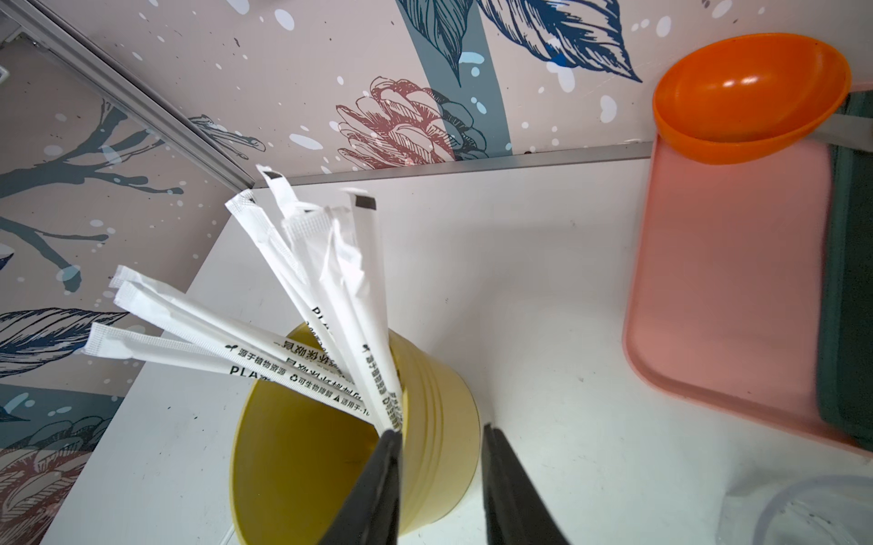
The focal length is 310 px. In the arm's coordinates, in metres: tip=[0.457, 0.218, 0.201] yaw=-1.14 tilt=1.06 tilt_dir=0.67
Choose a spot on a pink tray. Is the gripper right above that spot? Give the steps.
Pink tray: at (725, 292)
Going straight down, the gripper lands at: (532, 461)
Gap right in the picture ≈ 0.163 m
Gap up in the picture ≈ 0.103 m
Picture right, in the arm's axes = (cos(yaw), sin(yaw)) = (cos(-1.14), sin(-1.14)) = (0.418, -0.909)
Picture up, in the arm's axes = (-sin(yaw), cos(yaw)) = (0.909, 0.418)
Move = gap right × picture right + gap up × picture up = 0.163 × (0.418, -0.909) + 0.103 × (0.909, 0.418) = (0.162, -0.105) m
Goal = tip + move = (0.457, 0.218) + (0.162, -0.105) = (0.619, 0.113) m
Distance to move = √(0.162² + (-0.105)²) = 0.193 m
Lined up (within 0.02 m)? 0.193 ≥ 0.02, so no
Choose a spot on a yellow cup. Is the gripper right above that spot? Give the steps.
Yellow cup: at (304, 447)
Going straight down, the gripper lands at: (532, 461)
Gap right in the picture ≈ -0.131 m
Gap up in the picture ≈ 0.005 m
Picture right, in the arm's axes = (cos(yaw), sin(yaw)) = (cos(-1.14), sin(-1.14)) = (0.418, -0.909)
Picture up, in the arm's axes = (-sin(yaw), cos(yaw)) = (0.909, 0.418)
Move = gap right × picture right + gap up × picture up = -0.131 × (0.418, -0.909) + 0.005 × (0.909, 0.418) = (-0.050, 0.121) m
Goal = tip + move = (0.457, 0.218) + (-0.050, 0.121) = (0.407, 0.339) m
Distance to move = √((-0.050)² + 0.121²) = 0.131 m
Lined up (within 0.02 m)? 0.131 ≥ 0.02, so no
